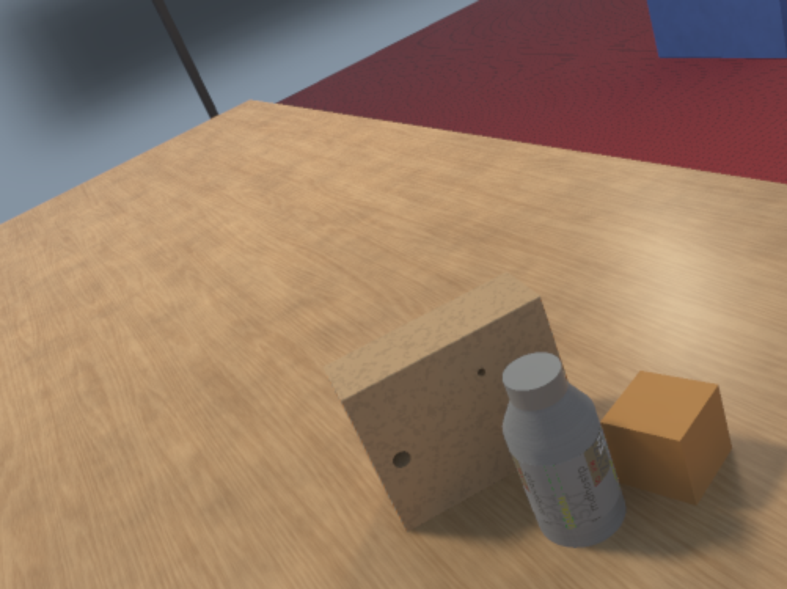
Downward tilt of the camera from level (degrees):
26°
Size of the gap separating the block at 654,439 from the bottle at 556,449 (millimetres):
4 millimetres
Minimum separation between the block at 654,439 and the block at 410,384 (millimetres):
40 millimetres
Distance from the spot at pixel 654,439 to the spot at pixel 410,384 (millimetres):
131 millimetres
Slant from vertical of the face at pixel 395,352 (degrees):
90°
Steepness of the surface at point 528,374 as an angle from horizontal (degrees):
0°
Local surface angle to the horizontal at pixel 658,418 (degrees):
0°
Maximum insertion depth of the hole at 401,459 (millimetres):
13 millimetres
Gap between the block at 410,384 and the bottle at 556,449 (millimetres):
30 millimetres
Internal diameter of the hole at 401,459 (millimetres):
11 millimetres
